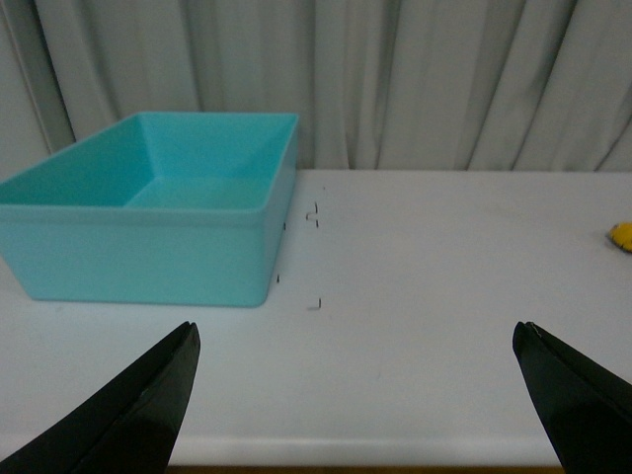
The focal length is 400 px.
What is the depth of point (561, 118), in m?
0.582
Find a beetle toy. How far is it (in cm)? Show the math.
Position in the image: (620, 234)
Edges: (619, 223), (619, 248)
Size in pixels = 248 - 223 = 25 px
Physical size ≈ 3.1 cm
Distance from the camera = focal length * physical size / size in pixels = 400 * 3.1 / 25 = 49.6 cm
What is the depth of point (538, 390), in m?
0.090
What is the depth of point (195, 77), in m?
0.570
